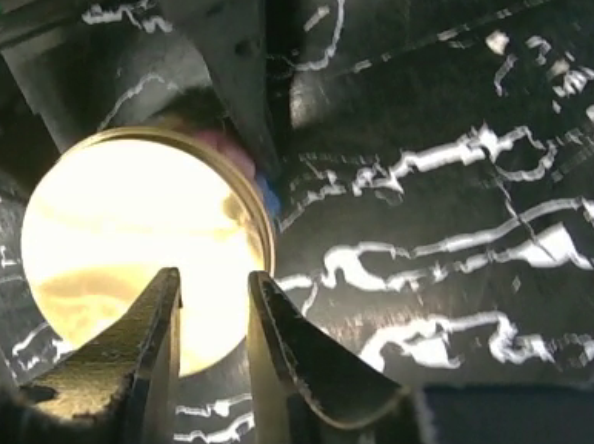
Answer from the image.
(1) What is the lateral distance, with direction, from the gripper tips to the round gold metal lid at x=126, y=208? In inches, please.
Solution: 1.1 in left.
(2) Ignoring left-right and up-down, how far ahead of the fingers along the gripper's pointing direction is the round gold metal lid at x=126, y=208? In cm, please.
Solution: 3.9 cm.
